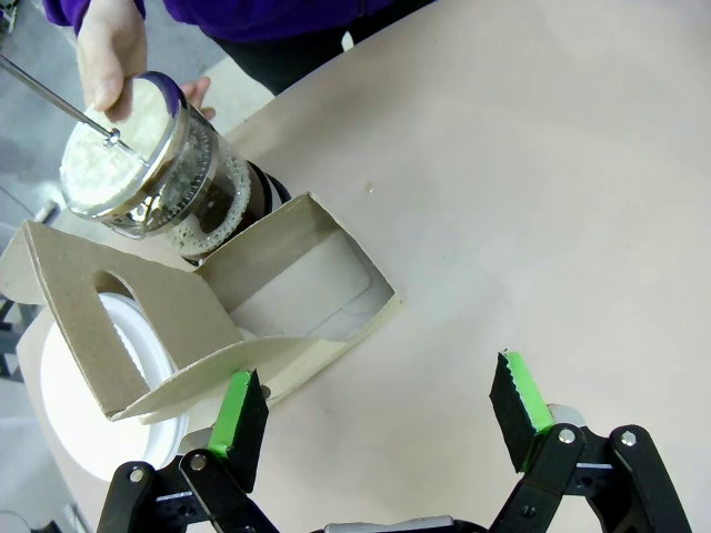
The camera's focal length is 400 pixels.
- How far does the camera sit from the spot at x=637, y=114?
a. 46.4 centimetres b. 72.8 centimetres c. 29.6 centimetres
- c.
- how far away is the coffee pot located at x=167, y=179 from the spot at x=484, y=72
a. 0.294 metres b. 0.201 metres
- a.
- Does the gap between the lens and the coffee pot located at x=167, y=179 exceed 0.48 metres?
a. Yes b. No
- b.
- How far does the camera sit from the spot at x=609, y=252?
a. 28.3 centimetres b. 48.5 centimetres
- a.
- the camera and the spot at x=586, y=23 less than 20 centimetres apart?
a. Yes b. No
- b.
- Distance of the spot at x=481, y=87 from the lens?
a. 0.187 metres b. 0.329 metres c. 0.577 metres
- b.
